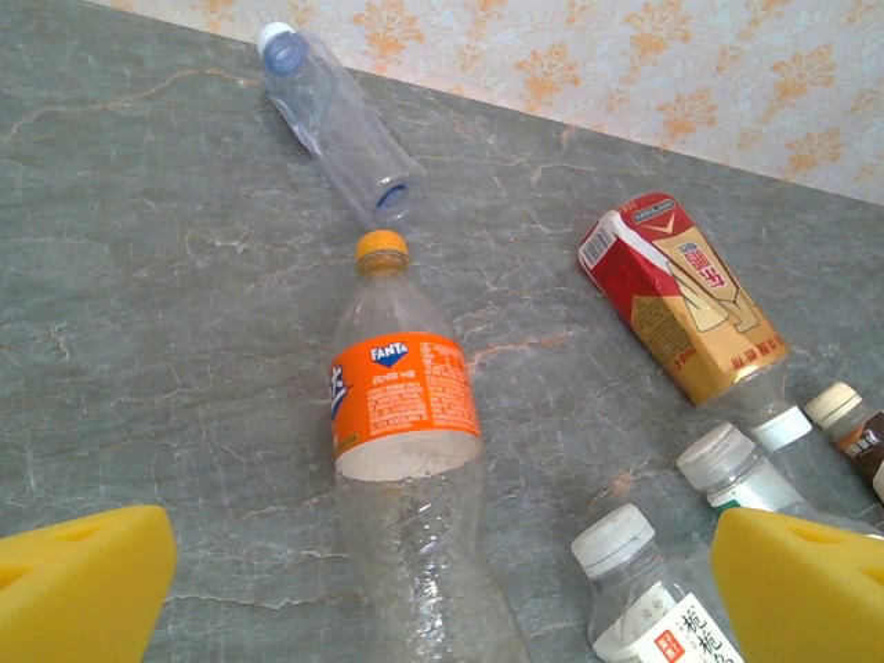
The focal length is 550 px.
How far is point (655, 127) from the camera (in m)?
0.517
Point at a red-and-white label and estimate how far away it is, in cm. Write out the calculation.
Pixel: (397, 383)
Edge pixels: (332, 401), (468, 379)
Span in pixels = √((468 − 332)² + (401 − 379)²) = 138 px
Physical span ≈ 6.5 cm
Distance = focal length × physical span ÷ span in pixels = 550 × 6.5 ÷ 138 = 25.9 cm
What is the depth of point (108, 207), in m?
0.328
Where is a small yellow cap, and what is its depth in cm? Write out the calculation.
Pixel: (379, 241)
Edge pixels: (357, 246), (405, 242)
Span in pixels = √((405 − 357)² + (246 − 242)²) = 48 px
Physical span ≈ 2.8 cm
Distance = focal length × physical span ÷ span in pixels = 550 × 2.8 ÷ 48 = 32.1 cm
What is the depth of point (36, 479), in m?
0.243
